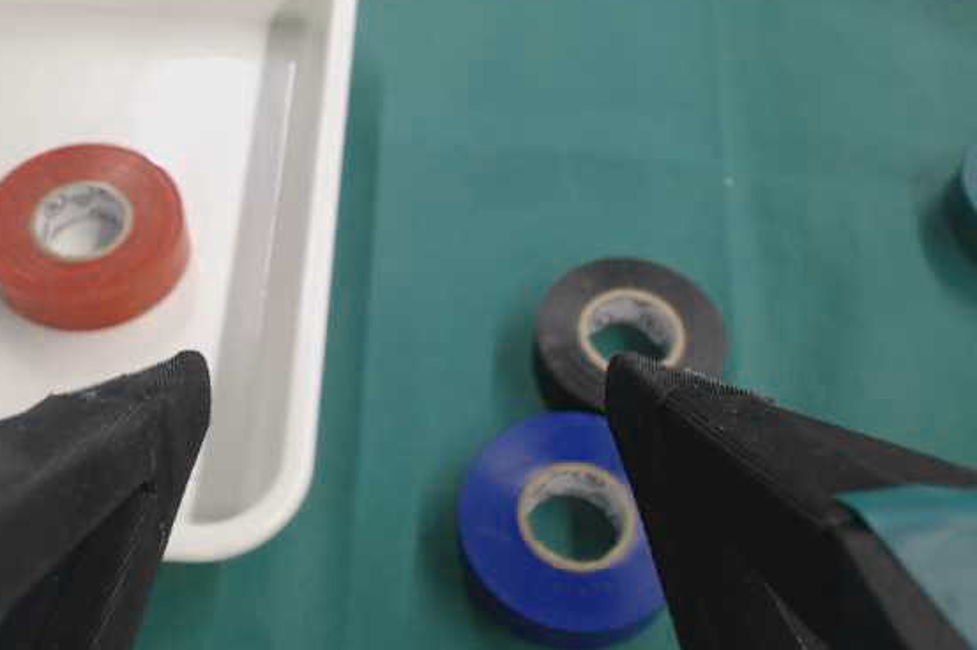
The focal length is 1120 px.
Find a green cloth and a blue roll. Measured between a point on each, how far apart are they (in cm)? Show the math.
Green cloth: at (732, 103), depth ≈ 48.5 cm
Blue roll: at (562, 603), depth ≈ 34.2 cm
Gap in the image plane ≈ 20.5 cm
Depth gap = 48.5 - 34.2 = 14.3 cm
Straight-line distance = √(gap in the image plane² + depth gap²) = √(20.5² + 14.3²) = 25.0 cm
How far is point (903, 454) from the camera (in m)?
0.114
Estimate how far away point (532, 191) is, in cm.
45.6
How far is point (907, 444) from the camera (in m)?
0.396
